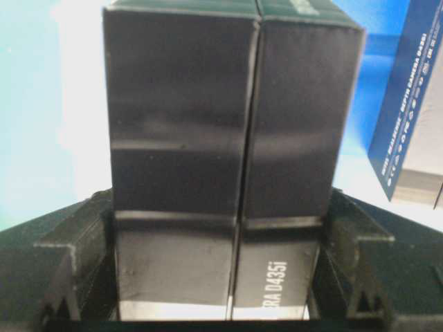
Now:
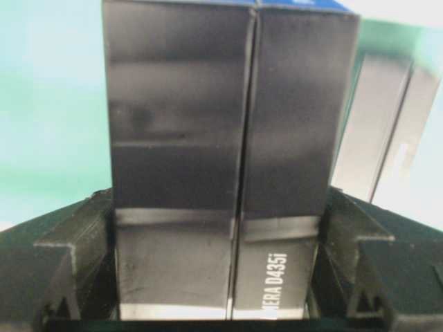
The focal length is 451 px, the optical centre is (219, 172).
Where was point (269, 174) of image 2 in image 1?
moved
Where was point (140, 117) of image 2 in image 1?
moved
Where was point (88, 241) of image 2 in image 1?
on the gripper
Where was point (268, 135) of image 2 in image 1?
moved
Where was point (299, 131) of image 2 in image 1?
moved
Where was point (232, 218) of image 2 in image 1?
moved
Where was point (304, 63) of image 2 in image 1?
moved
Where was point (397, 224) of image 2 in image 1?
on the gripper
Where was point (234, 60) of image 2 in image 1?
moved
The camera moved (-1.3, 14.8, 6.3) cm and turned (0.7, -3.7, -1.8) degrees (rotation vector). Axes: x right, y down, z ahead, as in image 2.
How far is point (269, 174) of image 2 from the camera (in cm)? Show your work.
In image 1: it moved, so can't triangulate
Estimated depth ≈ 10.2 cm
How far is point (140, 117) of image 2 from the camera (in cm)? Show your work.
In image 1: it moved, so can't triangulate
Estimated depth ≈ 9.5 cm
